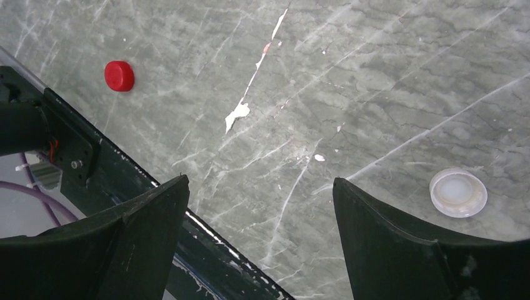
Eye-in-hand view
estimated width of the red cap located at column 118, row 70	3 centimetres
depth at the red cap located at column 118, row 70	28 centimetres
